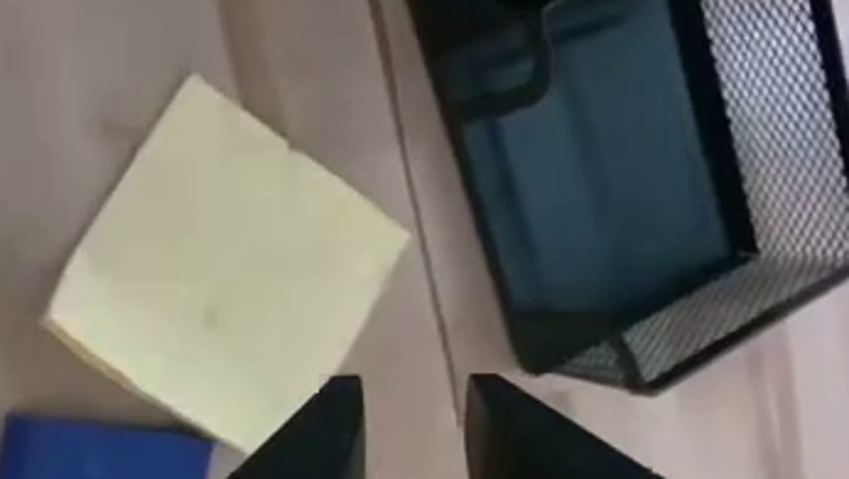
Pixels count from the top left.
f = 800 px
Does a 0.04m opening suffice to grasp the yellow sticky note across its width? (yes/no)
No
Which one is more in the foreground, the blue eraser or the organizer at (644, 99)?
blue eraser
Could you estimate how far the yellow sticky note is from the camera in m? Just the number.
0.209
